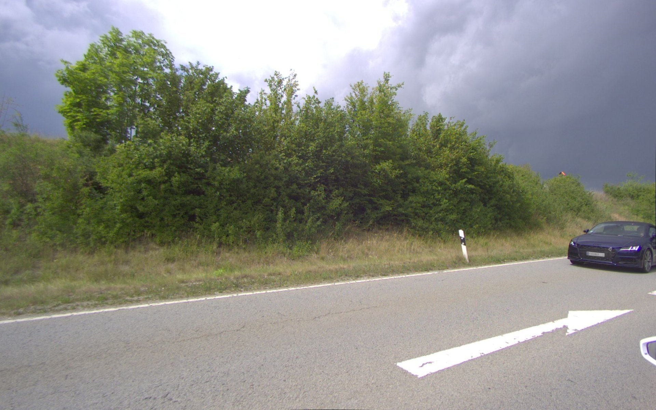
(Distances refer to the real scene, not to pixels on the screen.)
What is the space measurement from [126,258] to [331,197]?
6620 millimetres

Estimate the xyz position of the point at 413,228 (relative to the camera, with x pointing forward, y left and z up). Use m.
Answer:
(14.63, -3.61, -0.87)

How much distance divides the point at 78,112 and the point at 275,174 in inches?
270

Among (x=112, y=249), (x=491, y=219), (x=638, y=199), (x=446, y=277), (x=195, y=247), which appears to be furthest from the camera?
(x=638, y=199)

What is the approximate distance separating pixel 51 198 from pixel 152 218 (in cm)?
224

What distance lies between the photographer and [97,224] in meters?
8.49

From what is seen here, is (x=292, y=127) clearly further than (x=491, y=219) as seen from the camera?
No

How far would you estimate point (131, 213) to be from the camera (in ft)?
30.6

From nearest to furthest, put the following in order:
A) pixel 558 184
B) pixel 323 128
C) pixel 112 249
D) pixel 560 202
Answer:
pixel 112 249 < pixel 323 128 < pixel 560 202 < pixel 558 184

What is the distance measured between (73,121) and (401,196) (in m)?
12.5

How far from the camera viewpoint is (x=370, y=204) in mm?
14361

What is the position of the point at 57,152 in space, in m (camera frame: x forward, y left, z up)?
(8.74, 7.09, 1.37)

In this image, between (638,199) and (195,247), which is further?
(638,199)

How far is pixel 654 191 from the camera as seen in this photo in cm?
3689

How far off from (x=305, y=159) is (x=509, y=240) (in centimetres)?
1137

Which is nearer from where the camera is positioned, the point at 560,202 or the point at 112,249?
the point at 112,249

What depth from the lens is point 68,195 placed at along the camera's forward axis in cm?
916

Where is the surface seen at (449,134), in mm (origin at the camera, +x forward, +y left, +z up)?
(16541, -5862, 3467)

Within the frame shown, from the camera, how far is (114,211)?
8.90 m

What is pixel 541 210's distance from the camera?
2195 cm

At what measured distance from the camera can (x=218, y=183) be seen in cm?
1039

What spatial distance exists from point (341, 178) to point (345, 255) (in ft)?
11.6

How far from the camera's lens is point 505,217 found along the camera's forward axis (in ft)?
63.3
